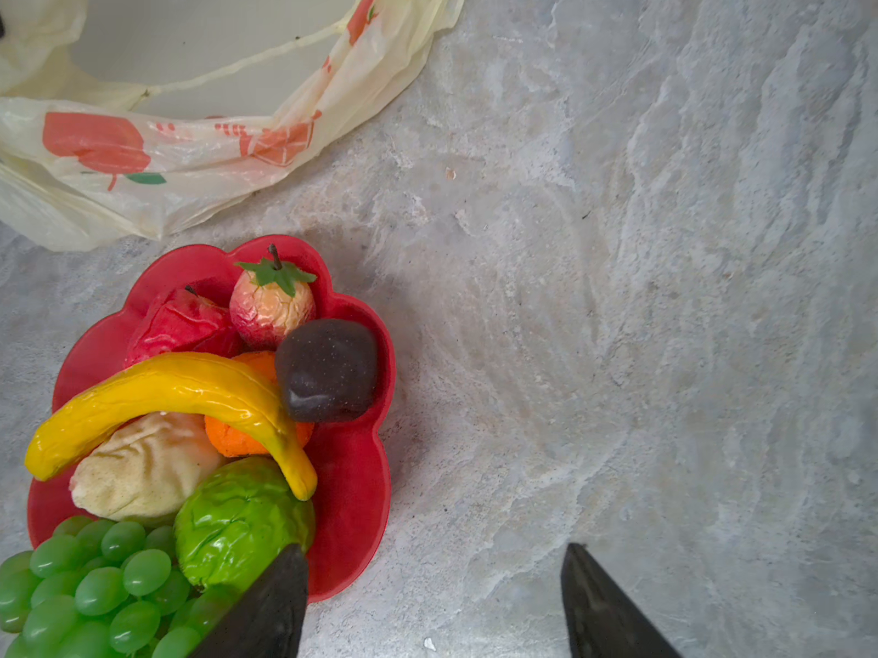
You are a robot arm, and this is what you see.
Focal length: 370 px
<question>Scanning this image right to left, as in Arabic, would you reach the orange at (x=231, y=442) after or before the centre?</question>
<answer>after</answer>
<question>Going by the picture, should the orange at (x=231, y=442) be shifted right or left to make it more off-centre?</question>
<answer>left</answer>
